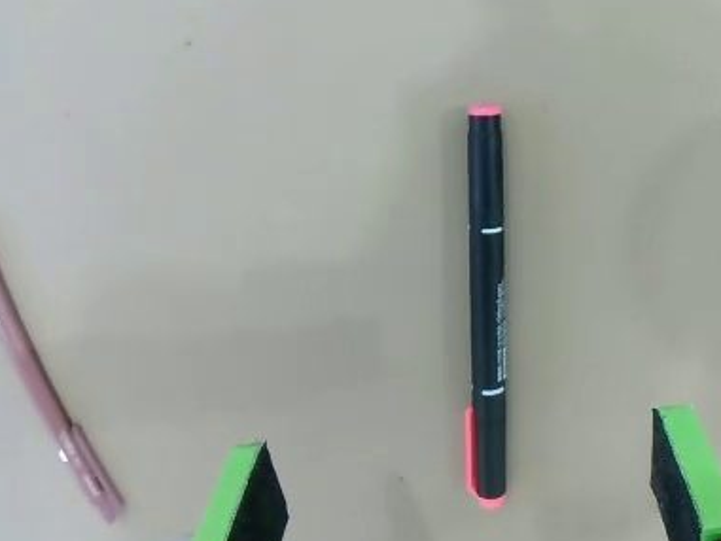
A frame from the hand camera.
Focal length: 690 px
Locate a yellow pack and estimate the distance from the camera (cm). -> There isn't a yellow pack in this view.
